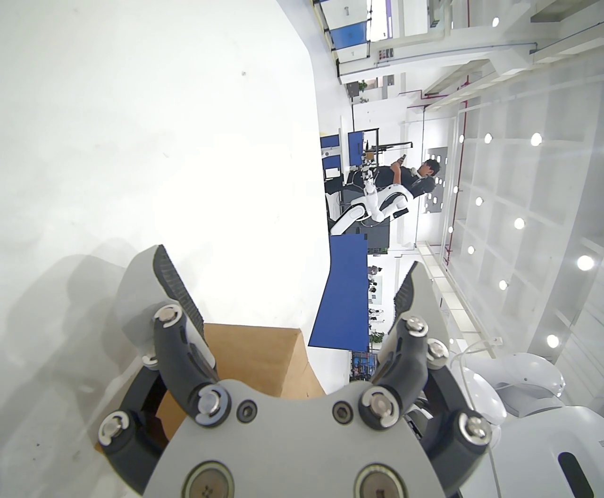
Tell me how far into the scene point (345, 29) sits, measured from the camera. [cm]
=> 408.8cm
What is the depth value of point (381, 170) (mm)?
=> 2379mm
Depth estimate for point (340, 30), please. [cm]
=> 411.9cm
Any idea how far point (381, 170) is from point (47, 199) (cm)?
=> 266.3cm
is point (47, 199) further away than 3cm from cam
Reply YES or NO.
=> YES
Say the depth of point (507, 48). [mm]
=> 3459mm
